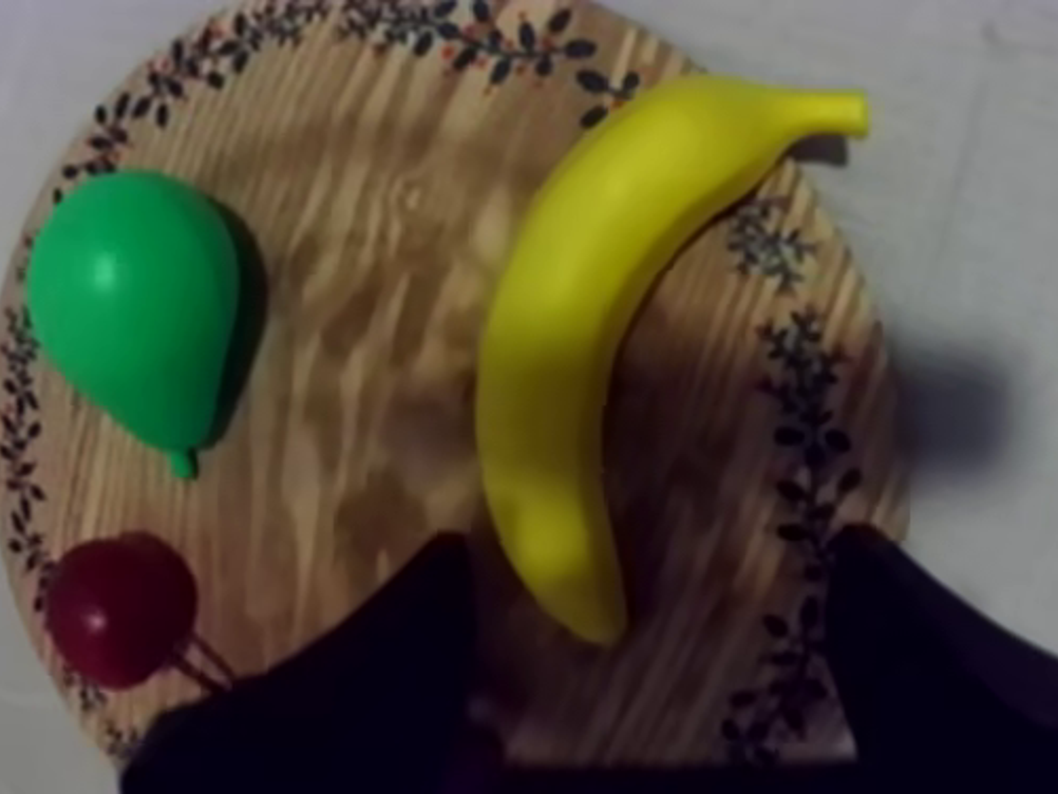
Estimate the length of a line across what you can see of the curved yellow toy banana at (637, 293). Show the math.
True size ≈ 13.6 cm
Opposite edges: (508, 558), (742, 80)
Apparent size = √((742 - 508)² + (558 - 80)²) = 532 px
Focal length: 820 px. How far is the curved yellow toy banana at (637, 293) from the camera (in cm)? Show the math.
Distance from the camera = focal length · true size / apparent size = 820 · 13.6 / 532 = 21.0 cm
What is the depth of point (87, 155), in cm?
23.8
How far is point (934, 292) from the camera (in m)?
0.220
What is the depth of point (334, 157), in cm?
23.7
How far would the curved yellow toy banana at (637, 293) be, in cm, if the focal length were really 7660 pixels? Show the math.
Distance from the camera = focal length · true size / apparent size = 7660 · 13.6 / 532 = 195.8 cm
